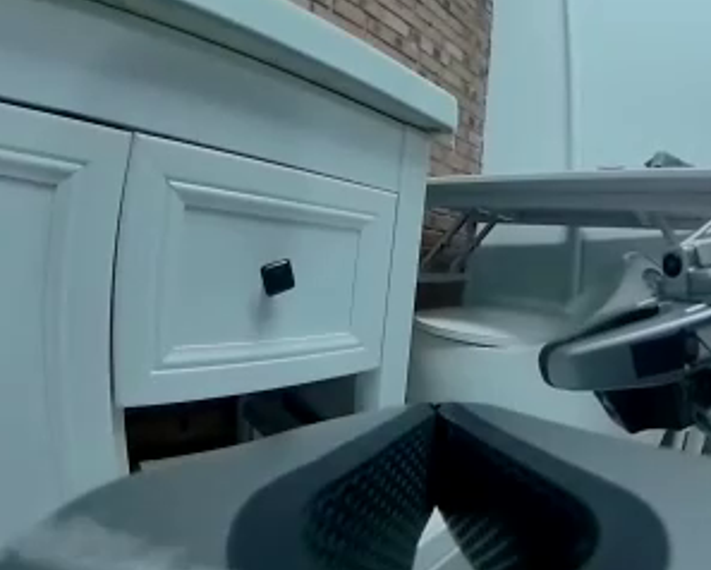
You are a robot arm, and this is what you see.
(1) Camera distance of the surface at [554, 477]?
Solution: about 2.5 in
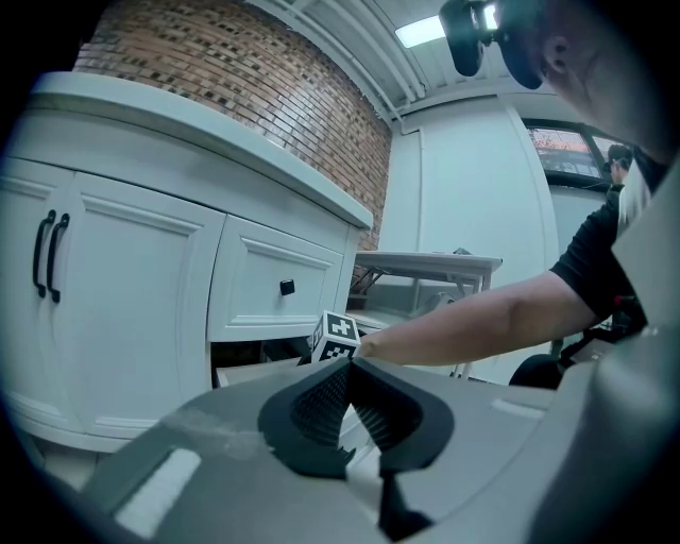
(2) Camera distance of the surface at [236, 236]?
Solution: about 9.7 in
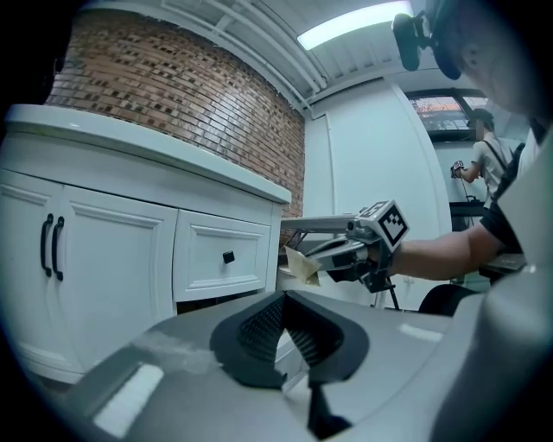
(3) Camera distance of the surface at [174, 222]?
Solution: about 10.0 in
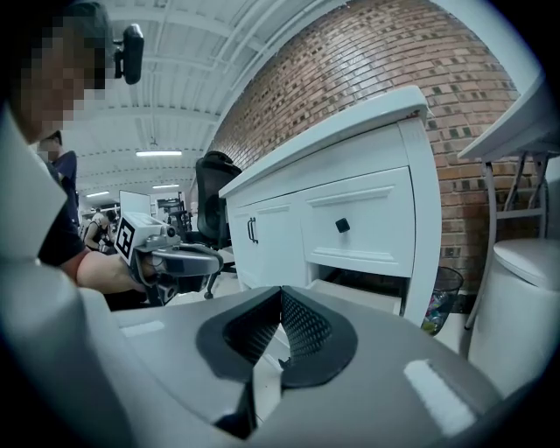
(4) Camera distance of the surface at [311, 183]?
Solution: about 13.8 in
